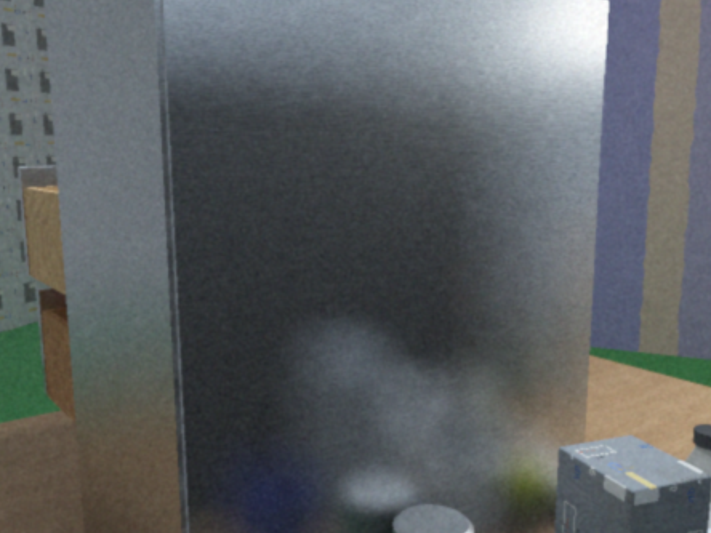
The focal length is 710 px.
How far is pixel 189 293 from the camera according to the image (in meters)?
0.469

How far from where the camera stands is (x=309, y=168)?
51.7cm

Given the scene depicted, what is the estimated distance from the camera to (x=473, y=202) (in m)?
0.630

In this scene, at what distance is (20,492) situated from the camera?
0.882 m

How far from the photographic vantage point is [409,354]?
23.83 inches

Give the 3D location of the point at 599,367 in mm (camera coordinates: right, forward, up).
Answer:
(468, 1419, -194)

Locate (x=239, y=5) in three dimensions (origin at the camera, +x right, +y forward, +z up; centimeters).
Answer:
(-7.7, 46.5, 17.2)

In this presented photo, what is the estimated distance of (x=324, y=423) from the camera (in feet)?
1.826

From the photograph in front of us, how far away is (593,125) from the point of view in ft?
2.374

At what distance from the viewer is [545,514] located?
75.9 centimetres

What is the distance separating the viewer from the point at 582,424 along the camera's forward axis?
0.780 metres

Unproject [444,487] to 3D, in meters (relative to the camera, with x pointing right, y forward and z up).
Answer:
(0.080, 0.655, -0.200)
